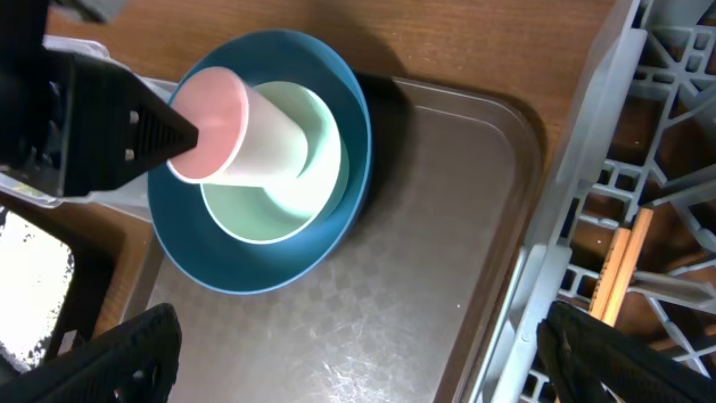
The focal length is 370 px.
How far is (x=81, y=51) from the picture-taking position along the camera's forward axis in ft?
0.954

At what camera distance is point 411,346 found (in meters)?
0.260

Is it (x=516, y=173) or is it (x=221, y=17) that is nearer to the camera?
(x=516, y=173)

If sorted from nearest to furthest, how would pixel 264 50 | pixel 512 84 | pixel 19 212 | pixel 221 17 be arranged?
pixel 512 84
pixel 264 50
pixel 221 17
pixel 19 212

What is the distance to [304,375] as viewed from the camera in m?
0.286

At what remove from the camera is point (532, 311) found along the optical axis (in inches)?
5.96

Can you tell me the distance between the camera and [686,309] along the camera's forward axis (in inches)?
8.16

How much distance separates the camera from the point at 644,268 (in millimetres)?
217

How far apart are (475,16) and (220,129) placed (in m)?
0.206

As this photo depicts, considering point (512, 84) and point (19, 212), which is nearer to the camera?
point (512, 84)

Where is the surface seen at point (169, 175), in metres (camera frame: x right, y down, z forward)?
(-0.165, -0.022, 0.320)

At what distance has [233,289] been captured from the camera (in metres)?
0.264

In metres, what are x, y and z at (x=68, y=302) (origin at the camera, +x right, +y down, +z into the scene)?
(-0.270, 0.094, 0.340)

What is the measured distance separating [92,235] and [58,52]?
30.4 centimetres

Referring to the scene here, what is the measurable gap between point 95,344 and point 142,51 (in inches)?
17.19

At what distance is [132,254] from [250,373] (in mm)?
181

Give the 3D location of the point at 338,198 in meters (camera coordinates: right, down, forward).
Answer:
(-0.014, -0.002, 0.268)

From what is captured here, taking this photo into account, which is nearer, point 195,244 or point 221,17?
point 195,244

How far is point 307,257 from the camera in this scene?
0.270m

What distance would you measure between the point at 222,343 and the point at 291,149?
18.3 cm

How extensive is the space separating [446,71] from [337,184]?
12.2 cm

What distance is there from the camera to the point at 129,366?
0.240 ft

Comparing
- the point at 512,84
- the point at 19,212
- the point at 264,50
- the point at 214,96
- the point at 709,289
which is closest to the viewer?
the point at 709,289
